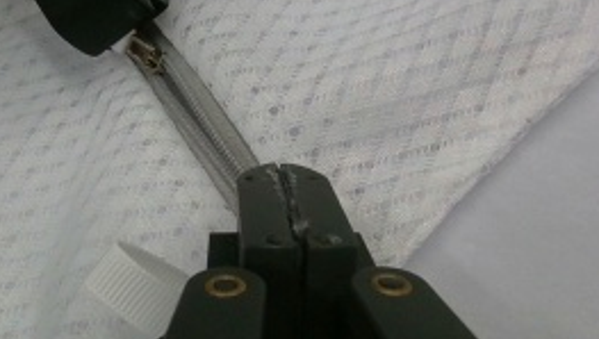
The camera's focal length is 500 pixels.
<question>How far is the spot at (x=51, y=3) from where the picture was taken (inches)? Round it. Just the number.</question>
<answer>4</answer>
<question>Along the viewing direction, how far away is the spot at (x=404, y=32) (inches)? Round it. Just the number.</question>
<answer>5</answer>
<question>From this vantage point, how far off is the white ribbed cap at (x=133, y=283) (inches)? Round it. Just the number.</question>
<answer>3</answer>
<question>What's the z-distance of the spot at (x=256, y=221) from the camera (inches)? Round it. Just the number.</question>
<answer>3</answer>
